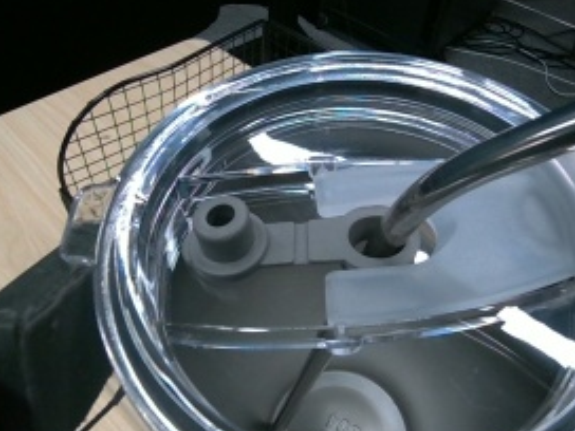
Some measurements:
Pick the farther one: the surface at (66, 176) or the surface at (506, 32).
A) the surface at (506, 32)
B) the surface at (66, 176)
A
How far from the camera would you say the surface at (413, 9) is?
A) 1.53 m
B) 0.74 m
A
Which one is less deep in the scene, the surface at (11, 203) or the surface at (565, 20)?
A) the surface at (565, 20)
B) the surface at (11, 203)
B
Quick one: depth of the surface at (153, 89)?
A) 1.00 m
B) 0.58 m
B
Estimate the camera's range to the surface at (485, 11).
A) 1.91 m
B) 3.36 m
A
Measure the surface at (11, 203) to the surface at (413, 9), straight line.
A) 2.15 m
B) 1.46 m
B
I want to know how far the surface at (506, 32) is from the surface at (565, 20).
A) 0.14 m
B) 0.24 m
B
